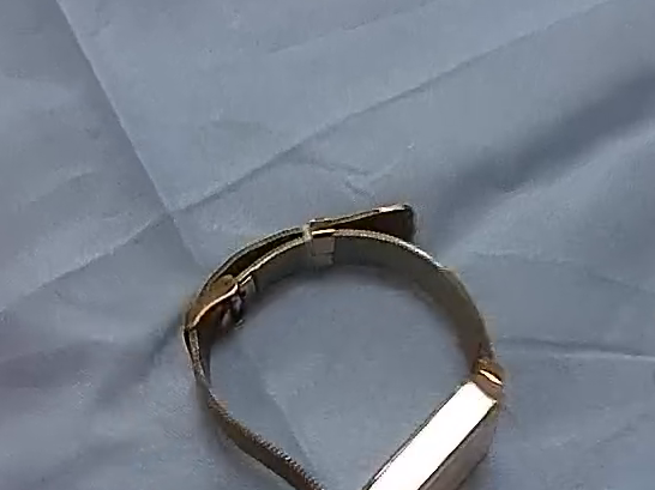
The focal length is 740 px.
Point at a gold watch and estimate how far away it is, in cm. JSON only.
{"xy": [424, 473], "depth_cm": 11.7}
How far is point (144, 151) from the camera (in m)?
0.16
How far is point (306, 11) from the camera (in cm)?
17.5
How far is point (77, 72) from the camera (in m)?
0.17
